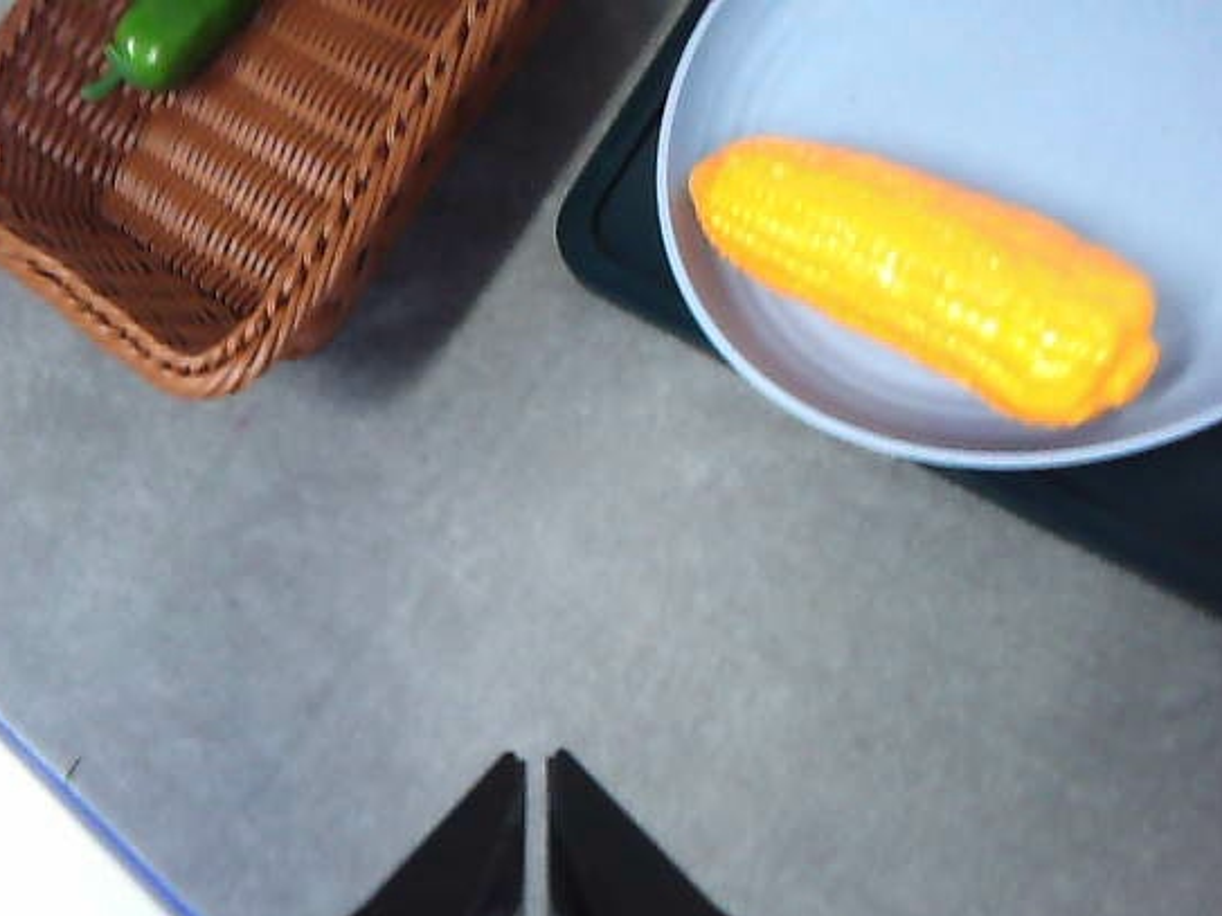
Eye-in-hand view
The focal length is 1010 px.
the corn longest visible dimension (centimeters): 13.3
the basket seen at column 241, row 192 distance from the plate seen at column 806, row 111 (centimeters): 21.1
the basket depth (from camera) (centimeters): 39.3
